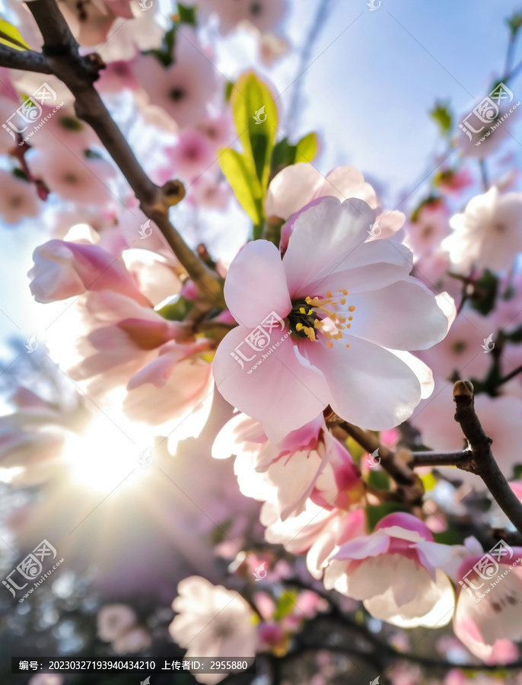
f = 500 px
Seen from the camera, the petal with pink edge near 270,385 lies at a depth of 3.0 in.
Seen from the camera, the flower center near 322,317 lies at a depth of 3.9 in.
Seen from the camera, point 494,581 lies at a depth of 4.4 in.
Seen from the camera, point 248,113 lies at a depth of 4.6 in.
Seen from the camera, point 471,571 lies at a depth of 4.4 in.
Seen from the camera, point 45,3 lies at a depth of 3.6 in.
